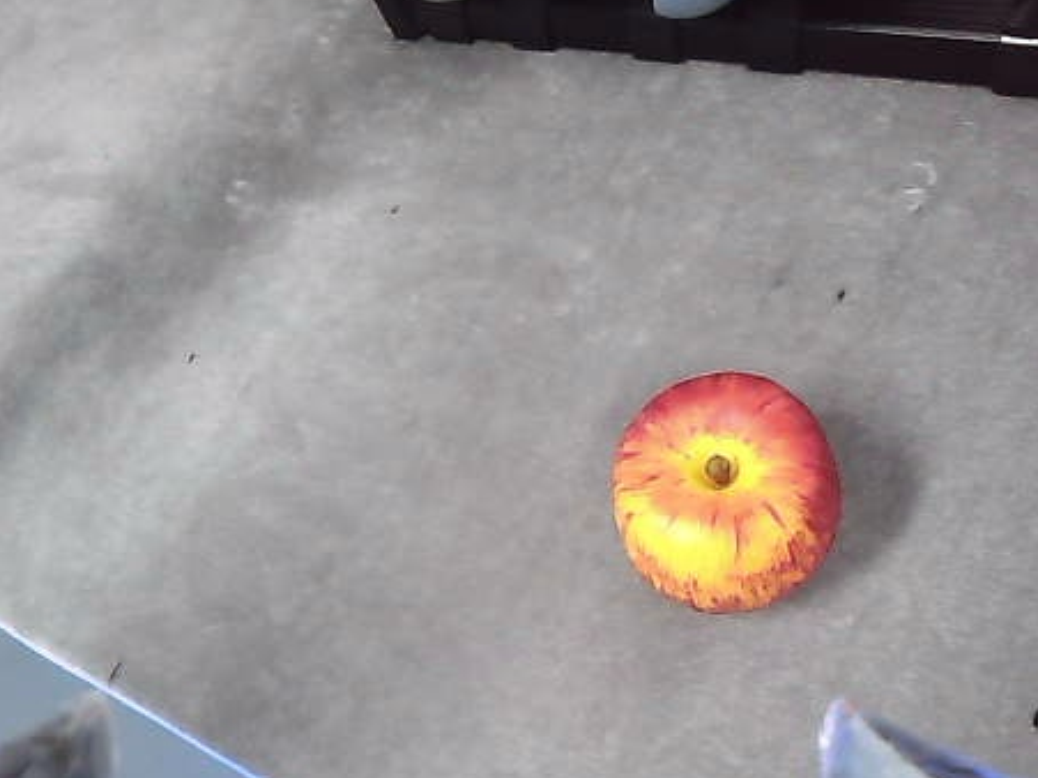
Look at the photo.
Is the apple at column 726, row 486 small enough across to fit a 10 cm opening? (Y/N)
Y.
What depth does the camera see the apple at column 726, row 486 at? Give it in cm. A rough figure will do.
About 30 cm.
